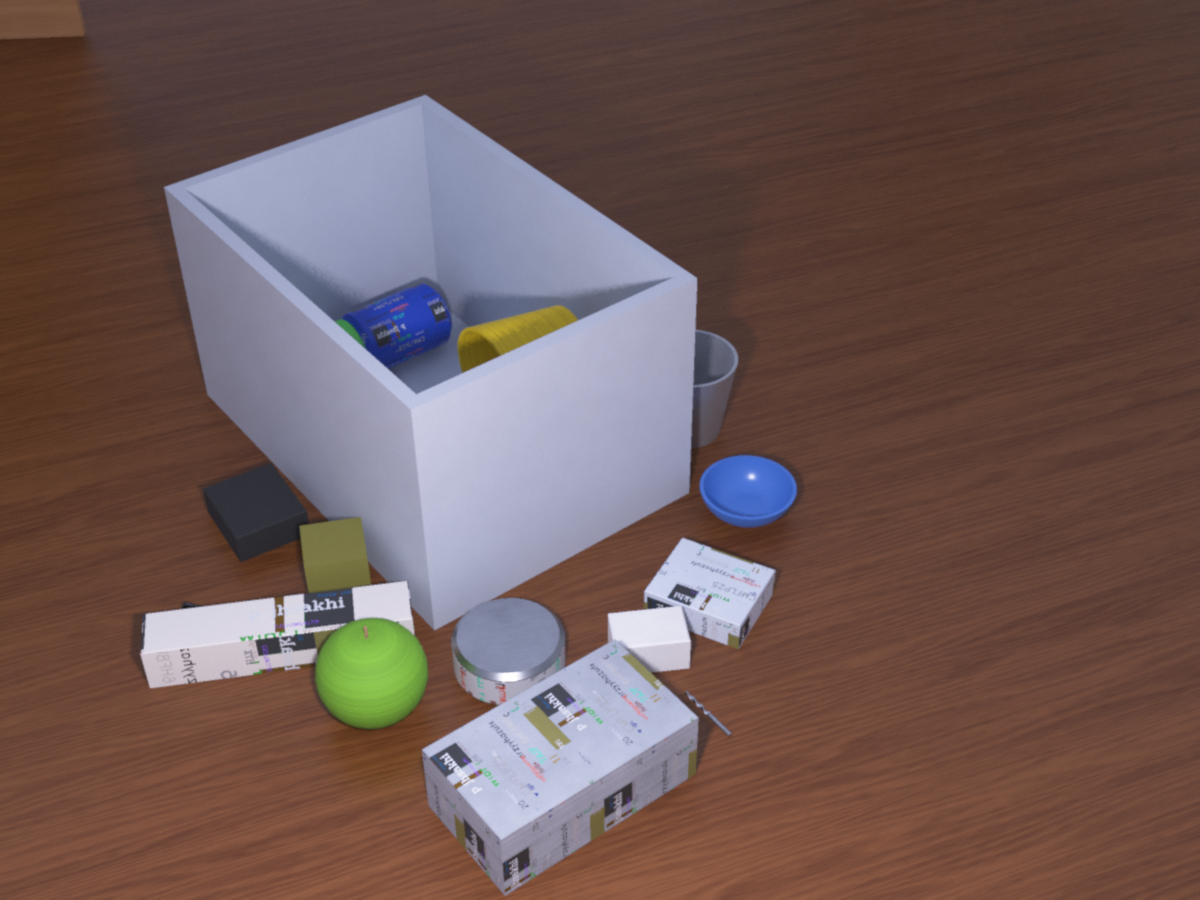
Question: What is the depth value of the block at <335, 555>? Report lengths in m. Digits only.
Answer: 1.24

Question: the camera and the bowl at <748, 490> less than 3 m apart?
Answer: Yes.

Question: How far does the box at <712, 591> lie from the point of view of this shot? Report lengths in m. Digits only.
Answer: 1.24

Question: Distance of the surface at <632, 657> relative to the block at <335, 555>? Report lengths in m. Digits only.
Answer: 0.26

